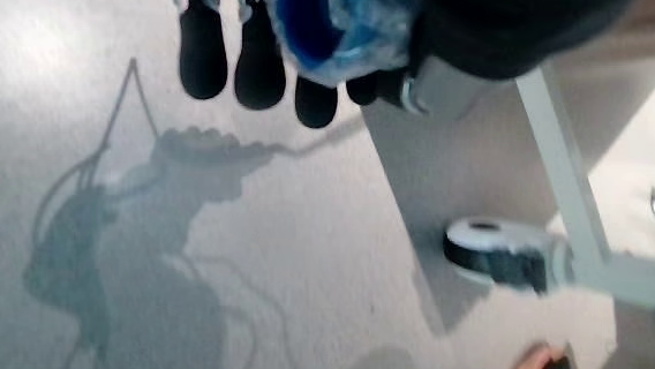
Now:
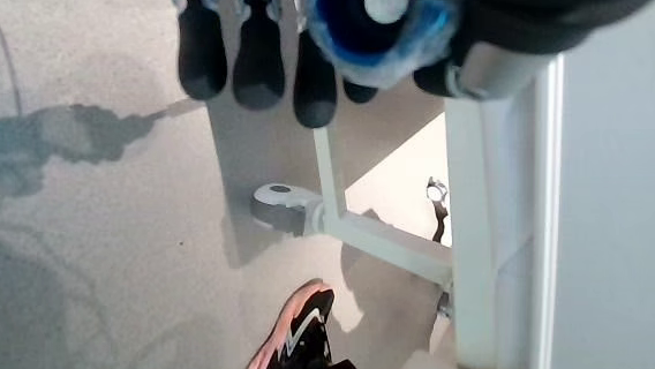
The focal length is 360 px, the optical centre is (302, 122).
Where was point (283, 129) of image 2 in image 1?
[462, 144]
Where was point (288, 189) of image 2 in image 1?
[498, 226]
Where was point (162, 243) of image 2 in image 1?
[348, 310]
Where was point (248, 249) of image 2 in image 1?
[450, 309]
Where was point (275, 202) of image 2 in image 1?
[488, 247]
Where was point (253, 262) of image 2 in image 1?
[460, 326]
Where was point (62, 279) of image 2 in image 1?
[246, 365]
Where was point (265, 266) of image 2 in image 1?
[477, 332]
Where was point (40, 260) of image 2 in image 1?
[220, 341]
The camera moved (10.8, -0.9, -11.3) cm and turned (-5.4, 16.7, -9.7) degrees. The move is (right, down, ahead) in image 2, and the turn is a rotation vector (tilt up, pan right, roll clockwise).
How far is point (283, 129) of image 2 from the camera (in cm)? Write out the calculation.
Same point in image 1: (462, 144)
Lens distortion: small
Corrected for the turn = (462, 144) rotated by (5.4, -16.7, 9.7) degrees = (345, 126)
Shift in x = 345 − 283 = 62 px
Pixels from centre = 345 − 302 = 43 px
Depth = (focal length × move right − pixels from centre × move ahead) ÷ shift = (360 × 10.8 − 43 × (-11.3)) ÷ 62 = (3888 − (-485.9)) ÷ 62 = 4373.9 ÷ 62 = 70.5 cm
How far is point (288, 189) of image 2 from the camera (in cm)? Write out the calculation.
Same point in image 1: (498, 226)
Lens distortion: small
Corrected for the turn = (498, 226) rotated by (5.4, -16.7, 9.7) degrees = (361, 201)
Shift in x = 361 − 288 = 73 px
Pixels from centre = 361 − 302 = 59 px
Depth = (focal length × move right − pixels from centre × move ahead) ÷ shift = (360 × 10.8 − 59 × (-11.3)) ÷ 73 = (3888 − (-666.7)) ÷ 73 = 4554.7 ÷ 73 = 62.4 cm
